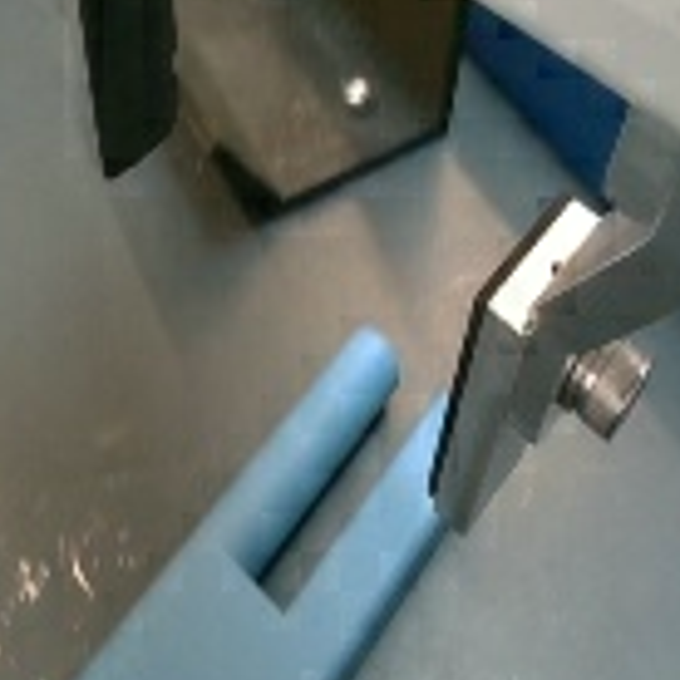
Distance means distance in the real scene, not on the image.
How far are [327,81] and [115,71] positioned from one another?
0.599 ft

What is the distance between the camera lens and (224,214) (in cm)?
29.6

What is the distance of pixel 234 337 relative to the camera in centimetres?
26.7

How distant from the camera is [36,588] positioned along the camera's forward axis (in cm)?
21.5

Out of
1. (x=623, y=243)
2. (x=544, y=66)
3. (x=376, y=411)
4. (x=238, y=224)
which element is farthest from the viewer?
(x=544, y=66)

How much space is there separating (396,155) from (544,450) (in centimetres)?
11.1

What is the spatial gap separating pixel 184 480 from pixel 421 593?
0.077 m

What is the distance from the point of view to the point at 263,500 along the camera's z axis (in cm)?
21.6

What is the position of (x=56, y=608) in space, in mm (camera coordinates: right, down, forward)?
(-83, 59, 213)

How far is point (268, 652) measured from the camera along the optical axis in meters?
0.192

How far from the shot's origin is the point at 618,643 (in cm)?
22.4

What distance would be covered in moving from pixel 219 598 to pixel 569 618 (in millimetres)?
102

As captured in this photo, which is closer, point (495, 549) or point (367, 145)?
point (495, 549)

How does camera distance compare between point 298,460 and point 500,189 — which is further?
point 500,189

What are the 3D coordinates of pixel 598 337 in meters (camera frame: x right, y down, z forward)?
(0.033, 0.000, 0.105)

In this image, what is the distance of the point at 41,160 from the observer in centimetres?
30.5

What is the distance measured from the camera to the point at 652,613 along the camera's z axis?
229 millimetres

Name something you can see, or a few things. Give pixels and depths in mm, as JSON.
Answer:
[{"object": "fixture", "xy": [298, 76], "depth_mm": 328}]
